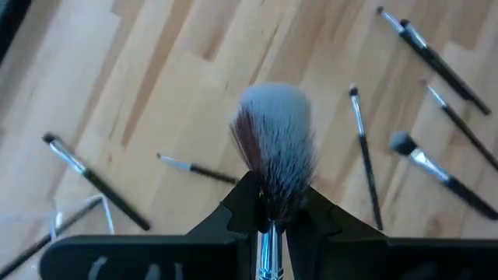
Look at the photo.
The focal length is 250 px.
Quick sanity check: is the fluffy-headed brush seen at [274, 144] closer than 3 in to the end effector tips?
yes
